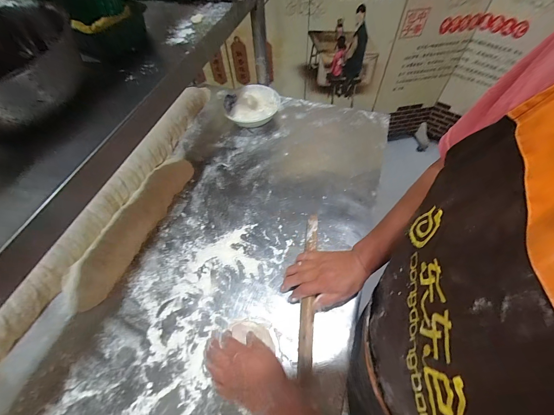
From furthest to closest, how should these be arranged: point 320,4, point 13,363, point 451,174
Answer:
point 320,4 > point 13,363 > point 451,174

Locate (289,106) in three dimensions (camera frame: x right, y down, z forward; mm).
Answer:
(38, -311, 800)

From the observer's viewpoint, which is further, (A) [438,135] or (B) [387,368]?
(A) [438,135]

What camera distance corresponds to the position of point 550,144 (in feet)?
0.564

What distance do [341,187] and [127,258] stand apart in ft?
1.640

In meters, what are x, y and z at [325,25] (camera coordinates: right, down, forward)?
(0.194, -0.729, 1.044)

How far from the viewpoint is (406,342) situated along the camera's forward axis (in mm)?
238

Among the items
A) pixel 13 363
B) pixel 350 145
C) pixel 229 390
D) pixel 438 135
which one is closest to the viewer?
pixel 229 390

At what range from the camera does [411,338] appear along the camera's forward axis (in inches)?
9.09

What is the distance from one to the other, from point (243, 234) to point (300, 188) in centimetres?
18.4

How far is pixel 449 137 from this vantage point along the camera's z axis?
33.8 cm

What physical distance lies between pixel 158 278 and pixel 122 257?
3.42 inches

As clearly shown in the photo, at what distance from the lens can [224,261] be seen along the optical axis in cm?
54.0

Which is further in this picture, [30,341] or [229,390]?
[30,341]

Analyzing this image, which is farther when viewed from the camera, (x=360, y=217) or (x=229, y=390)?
(x=360, y=217)

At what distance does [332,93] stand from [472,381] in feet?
4.647

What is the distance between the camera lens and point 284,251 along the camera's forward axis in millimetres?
554

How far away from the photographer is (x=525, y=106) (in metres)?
0.198

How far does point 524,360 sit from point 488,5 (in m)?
1.329

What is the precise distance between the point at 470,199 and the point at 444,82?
1.392m

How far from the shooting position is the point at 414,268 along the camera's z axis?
0.262 m

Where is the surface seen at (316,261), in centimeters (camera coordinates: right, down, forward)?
(7.5, 10.3, 49.1)

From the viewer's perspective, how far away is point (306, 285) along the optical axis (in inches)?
18.61
